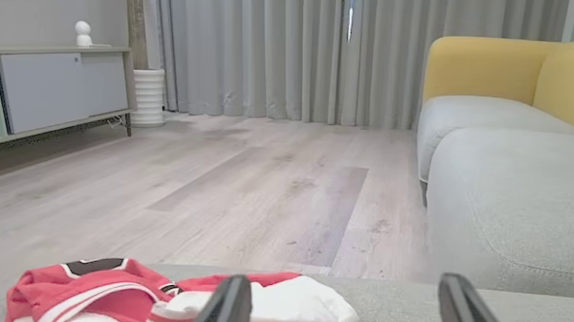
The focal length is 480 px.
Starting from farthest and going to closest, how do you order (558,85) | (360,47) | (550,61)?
(360,47) > (550,61) > (558,85)

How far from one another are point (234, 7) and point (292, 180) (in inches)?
82.91

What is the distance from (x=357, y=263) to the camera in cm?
132.6

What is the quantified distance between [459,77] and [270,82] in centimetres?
159.8

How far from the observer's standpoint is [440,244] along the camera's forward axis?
92.6 cm

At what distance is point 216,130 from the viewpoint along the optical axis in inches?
132.03

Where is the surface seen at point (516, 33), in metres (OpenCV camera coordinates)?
(1.628, -0.910, 3.412)

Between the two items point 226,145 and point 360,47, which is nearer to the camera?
point 226,145

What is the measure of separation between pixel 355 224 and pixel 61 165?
147.1 cm

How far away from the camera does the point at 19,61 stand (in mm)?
2187

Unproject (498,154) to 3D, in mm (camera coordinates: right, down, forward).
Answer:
(495, -18, 1085)

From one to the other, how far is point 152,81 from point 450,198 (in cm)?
267.3

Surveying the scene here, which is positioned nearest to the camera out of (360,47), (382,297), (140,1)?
(382,297)

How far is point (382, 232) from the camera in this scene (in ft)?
5.118

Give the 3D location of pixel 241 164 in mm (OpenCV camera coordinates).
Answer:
(-222, 23, 2446)

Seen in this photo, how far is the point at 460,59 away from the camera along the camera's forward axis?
2.721 meters

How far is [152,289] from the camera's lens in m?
0.285

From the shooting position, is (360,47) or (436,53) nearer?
(436,53)

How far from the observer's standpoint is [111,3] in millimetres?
3430

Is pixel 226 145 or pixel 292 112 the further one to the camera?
pixel 292 112

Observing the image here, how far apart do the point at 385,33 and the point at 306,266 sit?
2.709 metres

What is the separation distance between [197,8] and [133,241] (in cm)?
280.8

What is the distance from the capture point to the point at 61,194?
1904 mm
